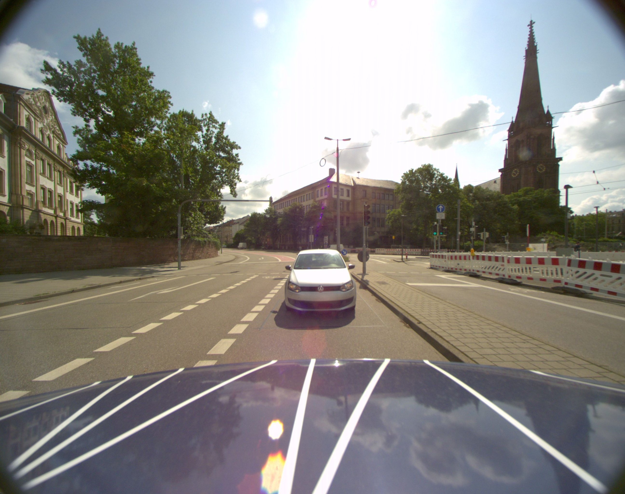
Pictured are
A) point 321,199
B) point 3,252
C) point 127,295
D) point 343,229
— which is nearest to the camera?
point 127,295

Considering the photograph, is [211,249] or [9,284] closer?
[9,284]

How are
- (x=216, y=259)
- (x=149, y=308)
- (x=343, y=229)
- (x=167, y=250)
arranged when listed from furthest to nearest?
(x=343, y=229), (x=216, y=259), (x=167, y=250), (x=149, y=308)

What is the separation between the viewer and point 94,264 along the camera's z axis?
15.4m

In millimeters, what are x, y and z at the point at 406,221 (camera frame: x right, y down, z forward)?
(22052, -6697, 51962)

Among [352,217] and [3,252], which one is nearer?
[3,252]

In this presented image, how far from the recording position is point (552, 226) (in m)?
59.2

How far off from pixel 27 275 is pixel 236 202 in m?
12.6

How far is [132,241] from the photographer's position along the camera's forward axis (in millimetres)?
17565

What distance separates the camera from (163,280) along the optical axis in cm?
1196

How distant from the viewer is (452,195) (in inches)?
1803

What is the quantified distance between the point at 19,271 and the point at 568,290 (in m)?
25.5

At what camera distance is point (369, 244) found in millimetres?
54806

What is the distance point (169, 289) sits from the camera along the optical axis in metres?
9.34

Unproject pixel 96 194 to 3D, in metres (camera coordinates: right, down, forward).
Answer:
(-16.99, -4.31, 17.18)

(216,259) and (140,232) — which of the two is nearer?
(140,232)

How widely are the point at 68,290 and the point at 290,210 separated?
58366 millimetres

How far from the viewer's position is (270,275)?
12674mm

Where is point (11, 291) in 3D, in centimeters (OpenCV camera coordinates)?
(-1166, 162, 848)

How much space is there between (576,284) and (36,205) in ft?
172

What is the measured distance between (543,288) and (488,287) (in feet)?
7.86

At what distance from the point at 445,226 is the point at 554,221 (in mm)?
39015

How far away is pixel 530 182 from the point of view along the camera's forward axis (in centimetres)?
7932
